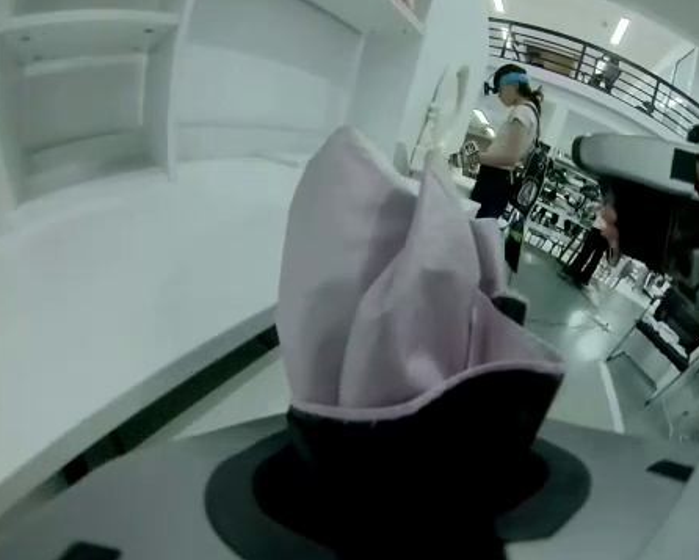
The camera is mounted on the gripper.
Point x=239, y=333 is it farther from camera than point x=467, y=99? Yes or no? Answer: No.
What's the length of the vector from point x=569, y=270 to point x=202, y=290? Answer: About 365.7 cm apart.
Please report the distance between the lens and point x=262, y=253. Answer: I'd estimate 19.3 cm.
How far is point x=239, y=333 located from point x=262, y=253? Answer: Around 8.3 cm.
how far away is point x=477, y=184 from the camera in this shot Answer: About 115.3 cm from the camera.
Is point x=569, y=270 nearer to the point the photo was taken from than point x=226, y=269? Yes or no? Answer: No.
